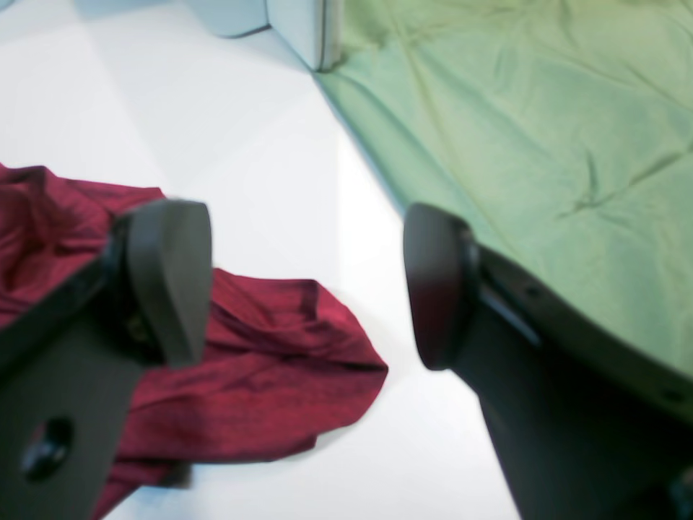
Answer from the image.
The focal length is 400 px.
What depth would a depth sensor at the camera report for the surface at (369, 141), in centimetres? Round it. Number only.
34
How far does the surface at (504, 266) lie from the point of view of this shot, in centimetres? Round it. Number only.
8
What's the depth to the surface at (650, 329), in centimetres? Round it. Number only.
28
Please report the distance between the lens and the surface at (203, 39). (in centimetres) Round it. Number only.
40
